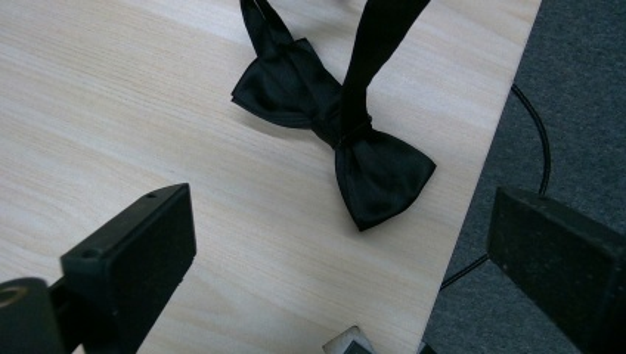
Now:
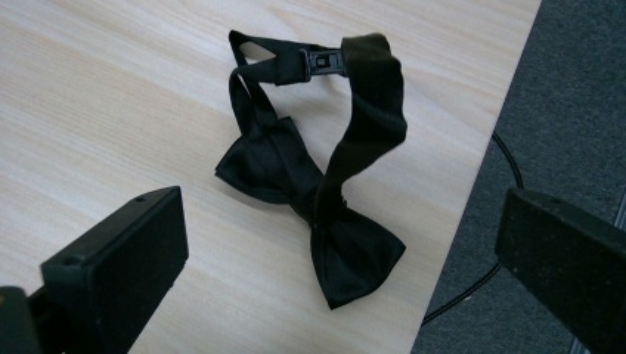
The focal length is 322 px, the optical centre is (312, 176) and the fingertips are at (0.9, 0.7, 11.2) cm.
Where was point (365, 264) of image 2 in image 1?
[393, 185]
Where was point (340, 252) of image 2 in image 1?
[366, 173]
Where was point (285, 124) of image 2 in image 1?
[301, 46]
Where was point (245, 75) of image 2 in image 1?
out of view
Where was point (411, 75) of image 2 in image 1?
out of view
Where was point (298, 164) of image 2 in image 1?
[318, 81]
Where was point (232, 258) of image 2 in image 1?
[255, 189]
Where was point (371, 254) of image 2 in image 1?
[399, 175]
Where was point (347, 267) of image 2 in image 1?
[375, 187]
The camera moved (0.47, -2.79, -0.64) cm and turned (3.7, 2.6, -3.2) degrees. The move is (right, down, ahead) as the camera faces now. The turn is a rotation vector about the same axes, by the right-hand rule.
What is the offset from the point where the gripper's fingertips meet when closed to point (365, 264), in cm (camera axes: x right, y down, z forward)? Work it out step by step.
Same point in image 1: (393, 185)
Lens distortion: small
Without the rotation = (393, 185) rotated by (-3.7, -2.6, 3.2) degrees = (377, 210)
Parallax in y = 210 - 264 = -54 px
Pixels from centre = 210 - 176 = 34 px
Depth = (focal length * move down - pixels from centre * move ahead) / parallax = (322 * (-2.79) - 34 * (-0.64)) / (-54) = (-898.38 - (-21.76)) / (-54) = -876.62 / (-54) = 16.2 cm
Right of the camera = (x - centre x) * depth / focal length = (365 - 312) * 16.2 / 322 = 2.7 cm
Down from the camera = (y - centre y) * depth / focal length = (264 - 176) * 16.2 / 322 = 4.4 cm
Offset = (right, down, depth) - fingertips = (2.7, 4.4, 16.2) - (0.9, 0.7, 11.2) = (1.8, 3.7, 5.0) cm
Between the fingers? no
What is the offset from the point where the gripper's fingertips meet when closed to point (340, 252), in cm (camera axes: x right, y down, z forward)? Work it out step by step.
Same point in image 1: (366, 173)
Lens distortion: small
Without the rotation = (366, 173) rotated by (-3.7, -2.6, 3.2) degrees = (351, 196)
Parallax in y = 196 - 252 = -56 px
Pixels from centre = 196 - 176 = 20 px
Depth = (focal length * move down - pixels from centre * move ahead) / parallax = (322 * (-2.79) - 20 * (-0.64)) / (-56) = (-898.38 - (-12.8)) / (-56) = -885.58 / (-56) = 15.8 cm
Right of the camera = (x - centre x) * depth / focal length = (340 - 312) * 15.8 / 322 = 1.4 cm
Down from the camera = (y - centre y) * depth / focal length = (252 - 176) * 15.8 / 322 = 3.7 cm
Offset = (right, down, depth) - fingertips = (1.4, 3.7, 15.8) - (0.9, 0.7, 11.2) = (0.5, 3.0, 4.6) cm
Between the fingers? no
